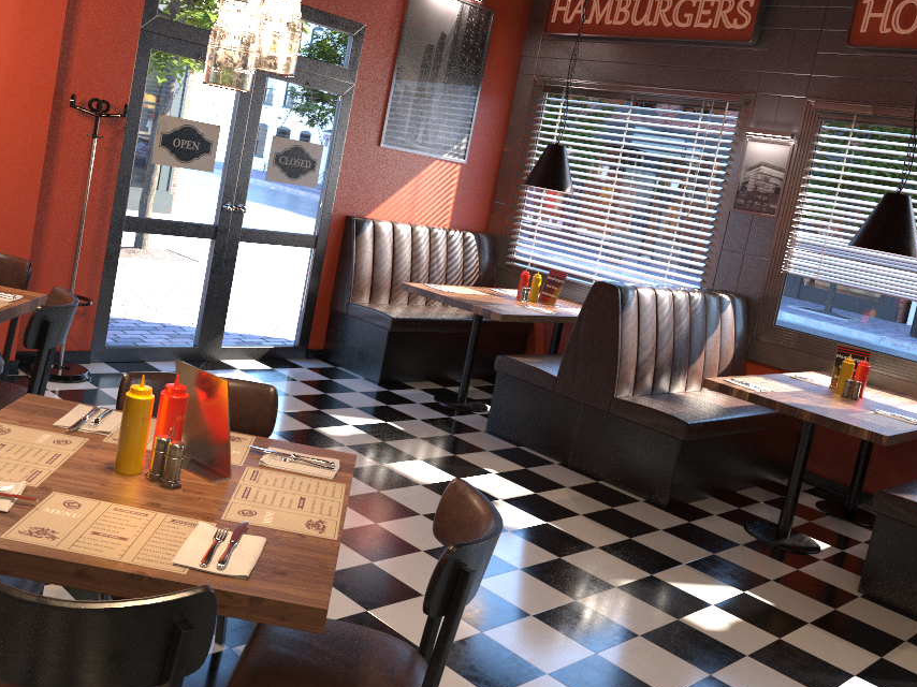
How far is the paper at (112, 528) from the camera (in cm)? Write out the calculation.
Opposite edges: (2, 535), (186, 570)
Physical size ≈ 38.4 cm
Size in the image = √((186 − 2)² + (570 − 535)²) = 187 px
Focal length ≈ 950 px
Distance from the camera = focal length × physical size / size in the image = 950 × 38.4 / 187 = 195.1 cm
